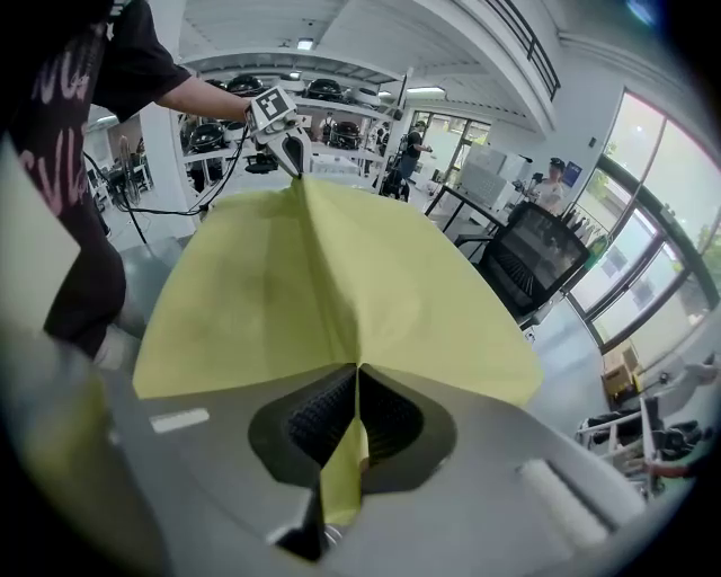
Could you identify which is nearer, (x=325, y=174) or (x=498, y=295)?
(x=498, y=295)

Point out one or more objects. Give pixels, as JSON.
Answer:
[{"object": "tablecloth", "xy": [338, 271]}]

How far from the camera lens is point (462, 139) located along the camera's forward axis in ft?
11.478

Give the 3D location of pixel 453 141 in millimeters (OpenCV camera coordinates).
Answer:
(2704, -4027, 3741)

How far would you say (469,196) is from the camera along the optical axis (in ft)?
4.204

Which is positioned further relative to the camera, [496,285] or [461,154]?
[461,154]

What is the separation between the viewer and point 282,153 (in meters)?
0.294

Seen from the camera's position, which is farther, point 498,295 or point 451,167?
point 451,167

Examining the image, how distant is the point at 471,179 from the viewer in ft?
4.058

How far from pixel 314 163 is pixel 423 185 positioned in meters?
4.061

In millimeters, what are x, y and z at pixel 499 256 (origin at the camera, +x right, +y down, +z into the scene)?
(863, -153, 877)

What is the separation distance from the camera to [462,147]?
3.598m

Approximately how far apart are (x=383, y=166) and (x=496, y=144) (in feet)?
11.528

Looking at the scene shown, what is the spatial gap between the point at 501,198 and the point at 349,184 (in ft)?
5.084

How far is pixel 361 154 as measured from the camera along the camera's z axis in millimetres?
1485

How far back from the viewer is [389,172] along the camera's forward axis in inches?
79.02

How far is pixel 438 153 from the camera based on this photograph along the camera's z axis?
4.236 meters

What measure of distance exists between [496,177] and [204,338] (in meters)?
1.800
